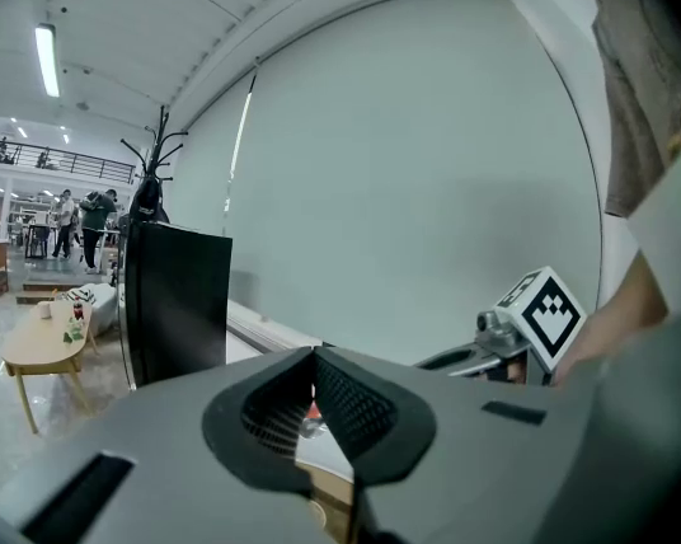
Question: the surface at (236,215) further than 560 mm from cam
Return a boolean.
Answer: True

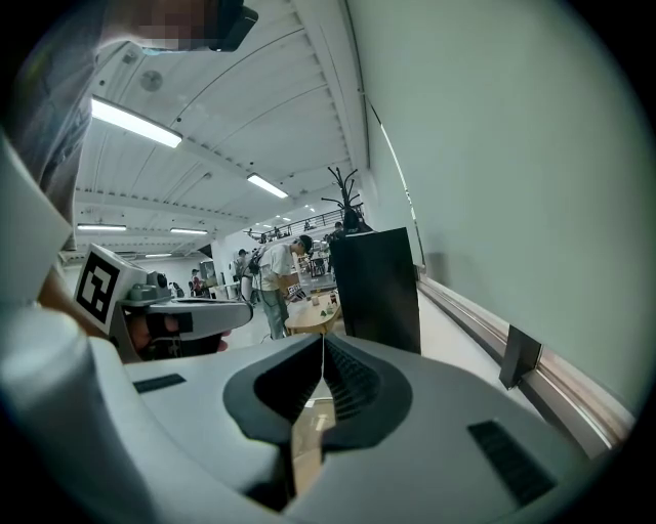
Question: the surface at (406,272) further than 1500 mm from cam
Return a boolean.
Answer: False

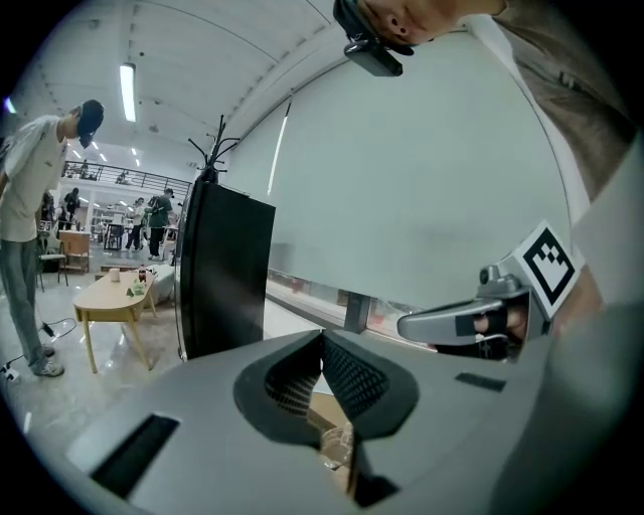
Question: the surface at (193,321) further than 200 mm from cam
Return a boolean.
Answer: True

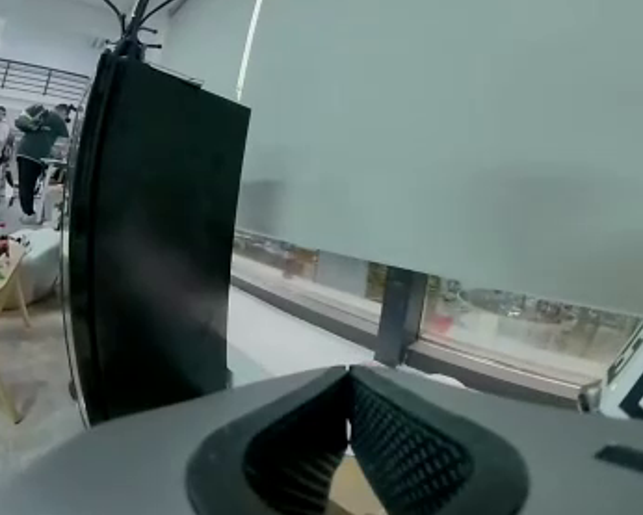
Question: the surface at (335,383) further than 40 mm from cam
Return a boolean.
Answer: True

